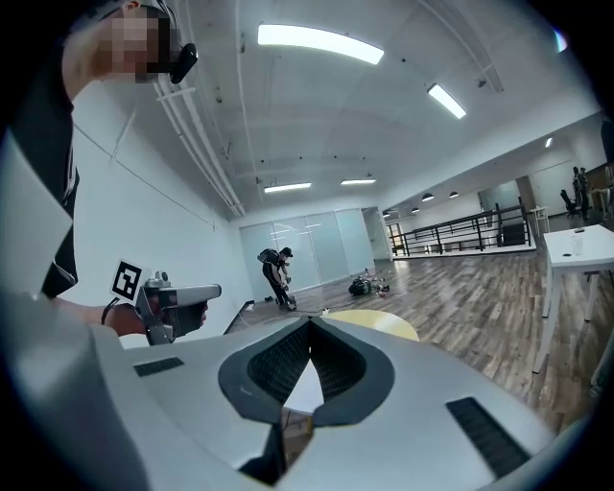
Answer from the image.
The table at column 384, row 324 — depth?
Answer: approximately 1.8 ft
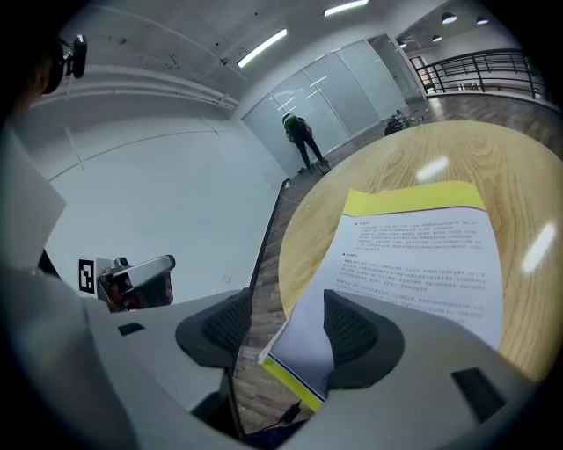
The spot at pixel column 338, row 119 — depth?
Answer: approximately 9.5 ft
